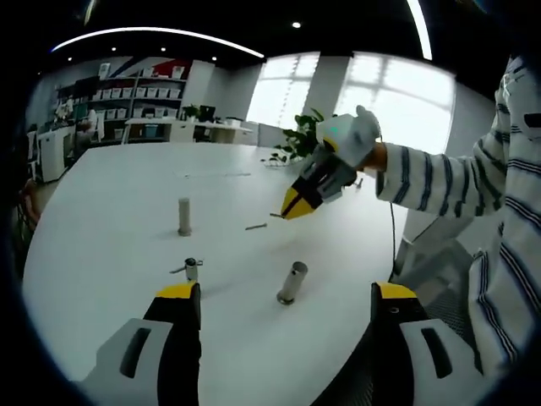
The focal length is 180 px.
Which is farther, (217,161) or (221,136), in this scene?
(221,136)

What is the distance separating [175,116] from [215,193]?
5.019 metres

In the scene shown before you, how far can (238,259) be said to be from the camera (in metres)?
0.270

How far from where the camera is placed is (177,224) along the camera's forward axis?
0.293 m

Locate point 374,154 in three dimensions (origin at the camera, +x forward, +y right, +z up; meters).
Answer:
(0.236, 0.137, 0.079)

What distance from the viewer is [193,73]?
364.8 cm

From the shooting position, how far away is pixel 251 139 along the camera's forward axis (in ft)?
11.011

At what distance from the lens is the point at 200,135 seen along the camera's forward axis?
351.4 cm

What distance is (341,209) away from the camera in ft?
1.980

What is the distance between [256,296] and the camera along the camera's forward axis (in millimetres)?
216

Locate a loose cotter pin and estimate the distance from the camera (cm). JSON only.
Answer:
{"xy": [256, 227], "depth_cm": 36.5}

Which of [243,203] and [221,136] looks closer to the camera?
[243,203]

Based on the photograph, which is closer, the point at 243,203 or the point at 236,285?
the point at 236,285

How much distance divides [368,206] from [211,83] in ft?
19.081

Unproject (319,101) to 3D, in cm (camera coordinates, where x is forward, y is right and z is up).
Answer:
(258.2, 62.6, 177.4)

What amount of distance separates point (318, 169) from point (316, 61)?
3.569 meters

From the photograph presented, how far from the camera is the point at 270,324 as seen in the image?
0.182 m

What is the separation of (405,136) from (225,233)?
8.241 ft
